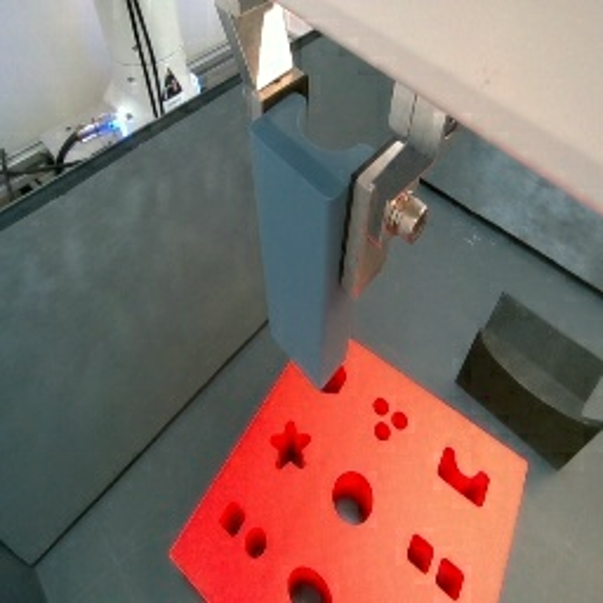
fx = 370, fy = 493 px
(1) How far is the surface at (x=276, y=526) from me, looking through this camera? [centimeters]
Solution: Maybe 31.1 cm.
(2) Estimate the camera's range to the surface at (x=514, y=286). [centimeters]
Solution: About 50.8 cm.
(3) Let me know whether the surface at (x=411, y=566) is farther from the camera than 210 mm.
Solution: yep
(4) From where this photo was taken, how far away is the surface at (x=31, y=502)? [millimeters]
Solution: I'd say 338 mm.
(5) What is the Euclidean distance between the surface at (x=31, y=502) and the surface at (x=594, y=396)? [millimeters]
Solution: It comes to 600 mm.
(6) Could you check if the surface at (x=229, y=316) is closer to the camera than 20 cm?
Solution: nope
